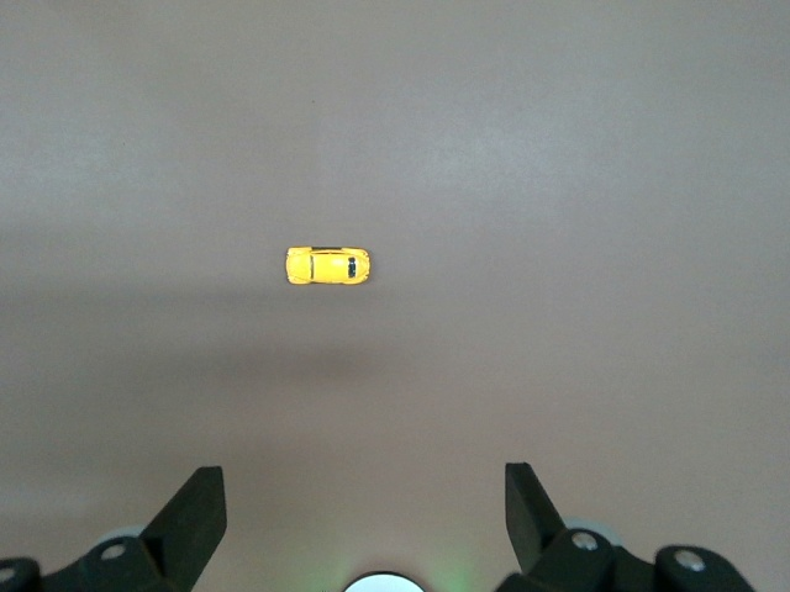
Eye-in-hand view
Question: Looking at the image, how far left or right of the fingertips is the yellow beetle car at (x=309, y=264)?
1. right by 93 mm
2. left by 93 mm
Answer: 2

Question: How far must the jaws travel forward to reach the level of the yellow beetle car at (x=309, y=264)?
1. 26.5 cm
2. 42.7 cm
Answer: 2

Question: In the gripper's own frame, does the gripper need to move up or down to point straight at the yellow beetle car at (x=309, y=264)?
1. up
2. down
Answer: 1

